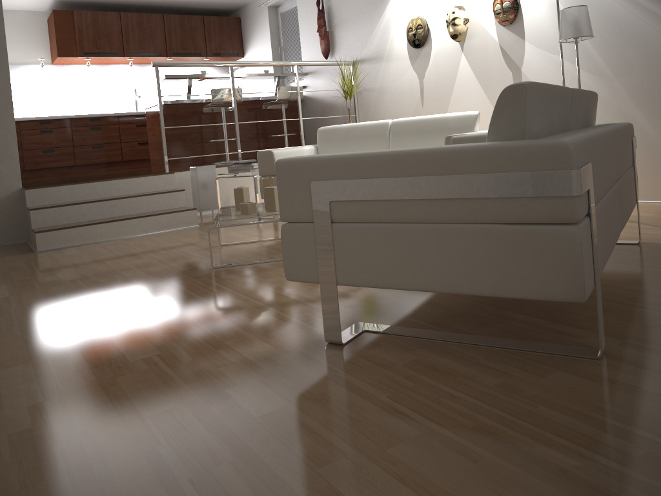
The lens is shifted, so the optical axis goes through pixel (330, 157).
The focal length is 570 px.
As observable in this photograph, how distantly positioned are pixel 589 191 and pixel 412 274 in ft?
1.67

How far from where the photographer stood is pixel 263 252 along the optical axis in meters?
3.29

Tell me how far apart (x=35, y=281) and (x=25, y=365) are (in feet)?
4.68

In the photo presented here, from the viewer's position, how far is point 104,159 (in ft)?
25.7

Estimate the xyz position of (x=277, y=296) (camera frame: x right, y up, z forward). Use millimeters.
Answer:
(-219, -572, 2323)

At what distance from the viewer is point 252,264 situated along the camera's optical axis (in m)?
3.00

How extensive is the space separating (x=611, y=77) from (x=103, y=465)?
12.9ft

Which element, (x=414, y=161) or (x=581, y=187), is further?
(x=414, y=161)

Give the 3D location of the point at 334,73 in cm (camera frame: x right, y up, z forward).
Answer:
(5, 102, 691)

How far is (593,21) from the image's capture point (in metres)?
4.06

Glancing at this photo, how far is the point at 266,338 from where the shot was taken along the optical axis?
1834 millimetres

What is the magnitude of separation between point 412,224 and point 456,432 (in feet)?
1.79

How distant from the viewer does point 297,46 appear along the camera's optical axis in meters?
7.88

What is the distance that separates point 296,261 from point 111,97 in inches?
298

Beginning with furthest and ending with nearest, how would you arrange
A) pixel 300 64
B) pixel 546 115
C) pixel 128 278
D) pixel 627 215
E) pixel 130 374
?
pixel 300 64 > pixel 128 278 > pixel 627 215 > pixel 546 115 > pixel 130 374

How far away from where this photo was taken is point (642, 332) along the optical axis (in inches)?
63.2

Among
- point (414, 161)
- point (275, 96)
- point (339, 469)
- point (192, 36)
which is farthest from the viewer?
point (192, 36)

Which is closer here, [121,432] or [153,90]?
[121,432]

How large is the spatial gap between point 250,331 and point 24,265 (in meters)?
2.35

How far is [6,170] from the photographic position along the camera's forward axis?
463cm

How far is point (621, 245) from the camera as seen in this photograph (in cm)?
268

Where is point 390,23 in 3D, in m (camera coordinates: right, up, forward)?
(0.63, 1.41, 5.94)

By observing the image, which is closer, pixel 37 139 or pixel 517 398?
pixel 517 398
